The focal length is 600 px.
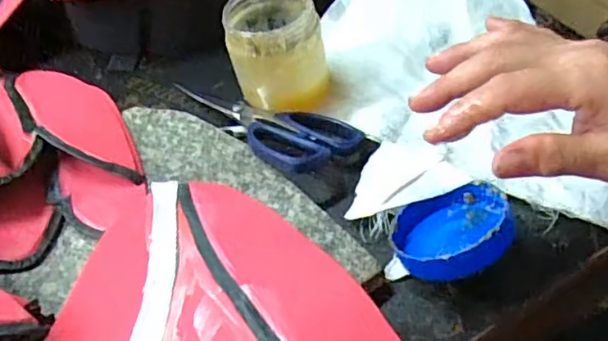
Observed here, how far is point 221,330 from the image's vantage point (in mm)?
346

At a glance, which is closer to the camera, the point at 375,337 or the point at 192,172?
the point at 375,337

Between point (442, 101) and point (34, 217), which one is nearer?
point (442, 101)

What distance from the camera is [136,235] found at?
40.1cm

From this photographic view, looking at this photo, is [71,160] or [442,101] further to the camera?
[71,160]

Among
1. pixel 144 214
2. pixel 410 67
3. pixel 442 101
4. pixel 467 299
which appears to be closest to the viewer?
pixel 442 101

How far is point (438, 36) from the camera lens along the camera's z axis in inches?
21.40

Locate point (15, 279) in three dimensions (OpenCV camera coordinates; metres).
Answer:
(-0.189, 0.072, 0.395)

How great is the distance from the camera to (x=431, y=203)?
0.403 metres

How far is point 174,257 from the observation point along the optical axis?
383mm

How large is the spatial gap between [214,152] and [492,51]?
9.06 inches

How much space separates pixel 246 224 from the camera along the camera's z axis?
1.303 feet

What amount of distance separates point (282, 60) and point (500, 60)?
20.2cm

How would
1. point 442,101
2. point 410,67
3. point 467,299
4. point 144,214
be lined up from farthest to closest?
point 410,67
point 144,214
point 467,299
point 442,101

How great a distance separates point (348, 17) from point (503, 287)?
31.7 cm

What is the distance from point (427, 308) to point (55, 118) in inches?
12.31

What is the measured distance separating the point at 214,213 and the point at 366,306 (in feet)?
0.405

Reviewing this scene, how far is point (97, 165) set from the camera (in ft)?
1.434

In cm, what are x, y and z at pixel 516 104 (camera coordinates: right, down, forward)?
(9.9, -3.1, 27.8)

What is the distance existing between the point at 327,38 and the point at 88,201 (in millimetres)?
276

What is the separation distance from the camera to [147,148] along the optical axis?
47.1cm

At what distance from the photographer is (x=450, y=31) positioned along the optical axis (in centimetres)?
54.6

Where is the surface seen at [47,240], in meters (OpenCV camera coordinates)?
(-0.175, 0.048, 0.411)
